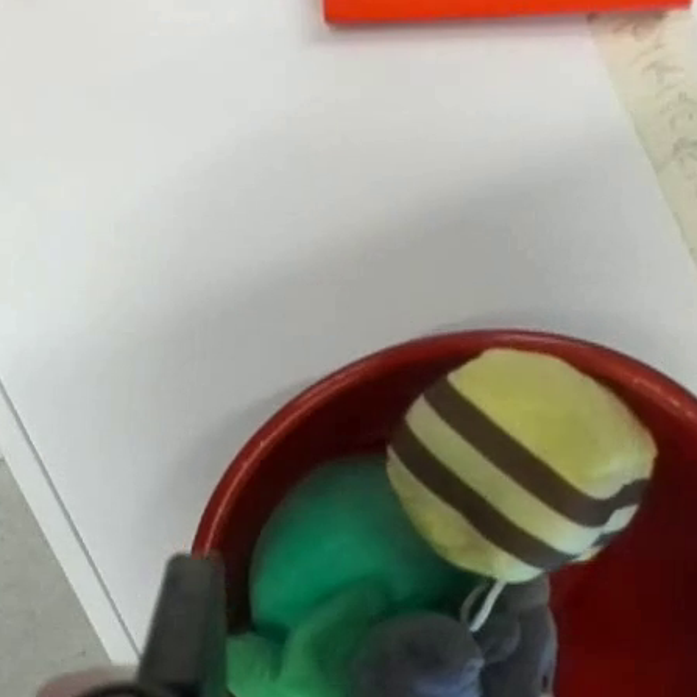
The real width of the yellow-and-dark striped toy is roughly 0.05m.
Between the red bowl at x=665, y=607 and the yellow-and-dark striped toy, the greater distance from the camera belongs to the red bowl.
